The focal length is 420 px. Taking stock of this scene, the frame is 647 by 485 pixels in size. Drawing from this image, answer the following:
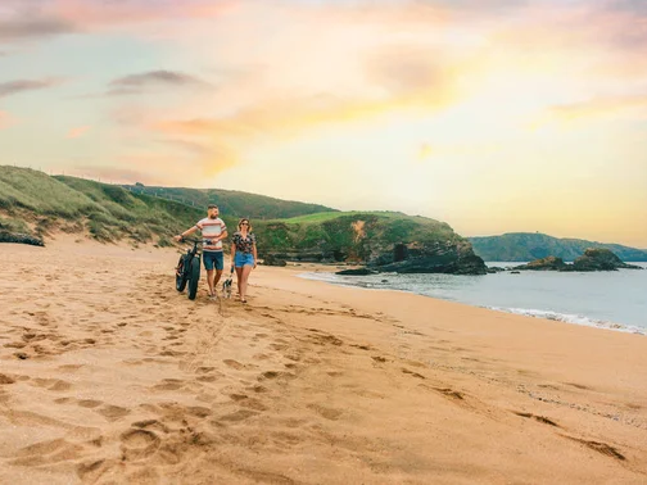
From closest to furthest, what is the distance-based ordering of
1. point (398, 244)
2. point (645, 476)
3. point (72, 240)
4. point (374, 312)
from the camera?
point (645, 476)
point (374, 312)
point (72, 240)
point (398, 244)

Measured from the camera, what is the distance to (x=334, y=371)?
5158mm

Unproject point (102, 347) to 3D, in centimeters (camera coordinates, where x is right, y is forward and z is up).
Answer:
(-273, 516, -129)

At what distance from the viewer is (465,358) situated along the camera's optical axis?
7.05 metres

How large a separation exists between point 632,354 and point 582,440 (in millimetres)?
5649

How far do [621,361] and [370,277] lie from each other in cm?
3454

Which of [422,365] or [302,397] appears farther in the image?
[422,365]

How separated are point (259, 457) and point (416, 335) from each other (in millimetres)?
6686

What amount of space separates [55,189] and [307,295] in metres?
40.5

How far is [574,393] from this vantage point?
528 cm

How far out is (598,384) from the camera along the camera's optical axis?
5.72 meters

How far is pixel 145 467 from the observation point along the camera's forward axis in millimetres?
2602

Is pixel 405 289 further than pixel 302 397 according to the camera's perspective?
Yes

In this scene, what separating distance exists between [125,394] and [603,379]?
6289mm

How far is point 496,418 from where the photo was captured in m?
3.95

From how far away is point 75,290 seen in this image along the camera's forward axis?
29.0 feet

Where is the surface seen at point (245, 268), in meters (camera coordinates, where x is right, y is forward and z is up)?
(-2.04, 10.98, -0.70)

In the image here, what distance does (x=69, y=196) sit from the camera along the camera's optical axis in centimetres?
4270

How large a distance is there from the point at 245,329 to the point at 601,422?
17.0 ft

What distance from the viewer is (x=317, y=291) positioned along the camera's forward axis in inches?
704

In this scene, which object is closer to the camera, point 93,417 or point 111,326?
point 93,417

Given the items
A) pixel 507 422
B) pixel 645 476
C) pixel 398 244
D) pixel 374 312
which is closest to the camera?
pixel 645 476

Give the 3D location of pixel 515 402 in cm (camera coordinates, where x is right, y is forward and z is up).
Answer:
(217, 469, -181)
